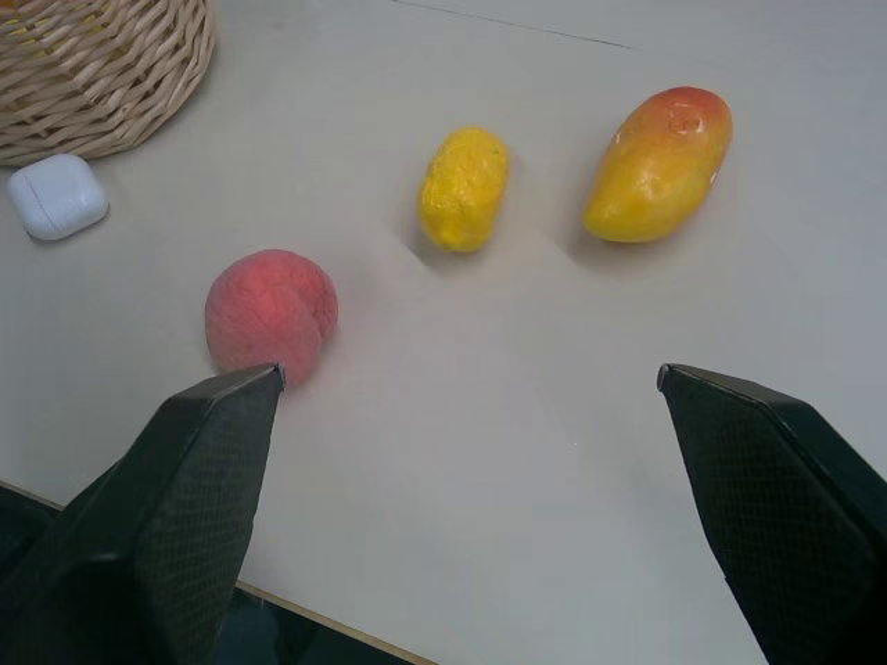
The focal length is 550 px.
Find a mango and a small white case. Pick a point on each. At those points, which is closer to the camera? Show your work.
Mango: pixel (663, 158), depth ≈ 26.8 cm
Small white case: pixel (57, 193), depth ≈ 31.8 cm
Depths: 26.8 < 31.8
Closer: mango
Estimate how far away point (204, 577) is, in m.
0.07
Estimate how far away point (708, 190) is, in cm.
28.3
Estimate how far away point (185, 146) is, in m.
0.36
